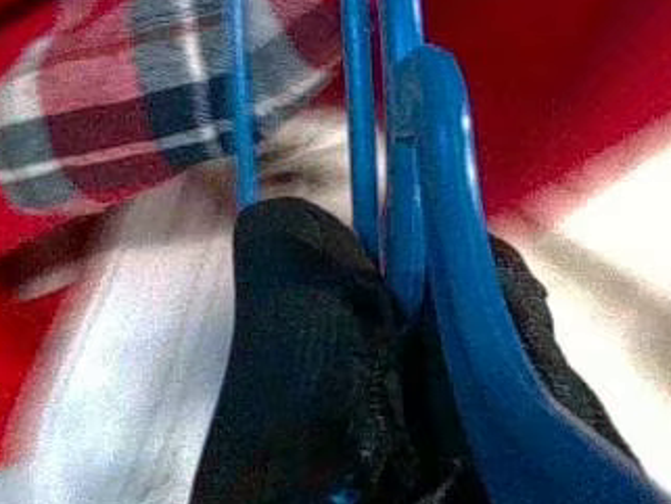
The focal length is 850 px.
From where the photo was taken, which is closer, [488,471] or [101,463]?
[488,471]

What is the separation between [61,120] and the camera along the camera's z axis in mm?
196

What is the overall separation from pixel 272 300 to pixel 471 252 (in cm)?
1.9

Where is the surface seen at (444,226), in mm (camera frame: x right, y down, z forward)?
(8, -2, 64)

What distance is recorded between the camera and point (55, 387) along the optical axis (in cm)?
21.3

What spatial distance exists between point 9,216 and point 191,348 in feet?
0.191

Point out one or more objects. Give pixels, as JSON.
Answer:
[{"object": "blue hanger", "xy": [387, 57]}]

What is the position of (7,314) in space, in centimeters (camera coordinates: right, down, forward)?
(-9.6, 1.8, 24.8)

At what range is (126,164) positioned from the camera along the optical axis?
198 millimetres

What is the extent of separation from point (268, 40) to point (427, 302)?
4.32 inches

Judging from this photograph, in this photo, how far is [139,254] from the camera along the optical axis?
0.769ft

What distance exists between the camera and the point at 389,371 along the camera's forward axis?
0.226 feet

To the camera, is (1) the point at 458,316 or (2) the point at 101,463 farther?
(2) the point at 101,463

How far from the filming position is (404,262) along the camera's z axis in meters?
0.080

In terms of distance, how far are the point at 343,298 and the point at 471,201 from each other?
0.047ft

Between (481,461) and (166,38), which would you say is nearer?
(481,461)

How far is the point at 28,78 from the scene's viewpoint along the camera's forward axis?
197 mm

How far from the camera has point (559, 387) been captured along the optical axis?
6.3 centimetres
